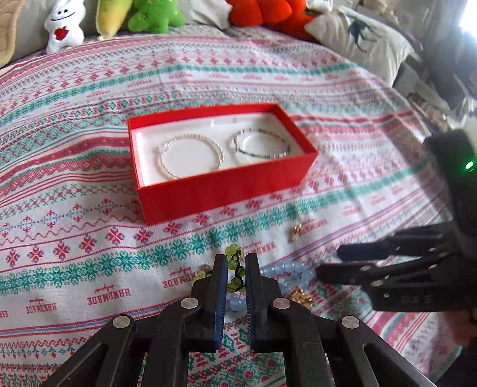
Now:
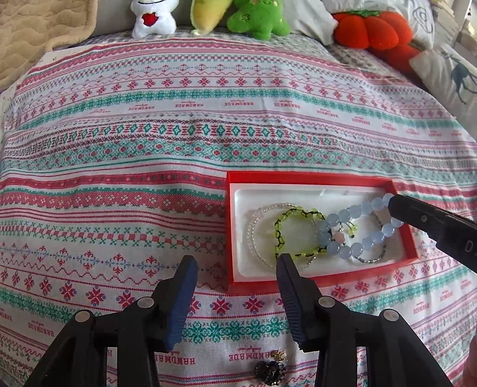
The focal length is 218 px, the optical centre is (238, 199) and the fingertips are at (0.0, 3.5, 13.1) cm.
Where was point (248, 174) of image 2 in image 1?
[146, 118]
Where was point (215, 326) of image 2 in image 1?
[142, 254]
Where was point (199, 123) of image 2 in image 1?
[106, 102]
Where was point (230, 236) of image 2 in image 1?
[134, 164]
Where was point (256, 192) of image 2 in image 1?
[156, 132]
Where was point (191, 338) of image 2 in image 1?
[121, 266]
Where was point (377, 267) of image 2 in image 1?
[280, 161]
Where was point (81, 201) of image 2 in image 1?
[17, 184]
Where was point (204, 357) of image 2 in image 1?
[138, 287]
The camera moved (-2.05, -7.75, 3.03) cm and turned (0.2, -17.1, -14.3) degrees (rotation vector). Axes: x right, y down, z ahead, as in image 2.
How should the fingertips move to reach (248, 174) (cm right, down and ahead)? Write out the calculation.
Match in image 1: (146, 118)
Lens distortion: too large to triangulate
Estimated depth ≈ 18.9 cm
Right of the camera = (x - centre x) × depth / focal length = (248 - 238) × 18.9 / 218 = 0.9 cm
Down from the camera = (y - centre y) × depth / focal length = (174 - 199) × 18.9 / 218 = -2.2 cm
Offset = (right, down, depth) - fingertips = (0.9, -2.2, 18.9) - (0.0, 3.5, 13.1) = (0.9, -5.7, 5.8) cm
Between the fingers? no
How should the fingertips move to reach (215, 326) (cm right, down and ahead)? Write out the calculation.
Match in image 1: (142, 254)
Lens distortion: too large to triangulate
Estimated depth ≈ 16.9 cm
Right of the camera ≈ -2.0 cm
Down from the camera ≈ 11.2 cm
Offset = (right, down, depth) - fingertips = (-2.0, 11.2, 16.9) - (0.0, 3.5, 13.1) = (-2.0, 7.7, 3.8) cm
Between the fingers? no
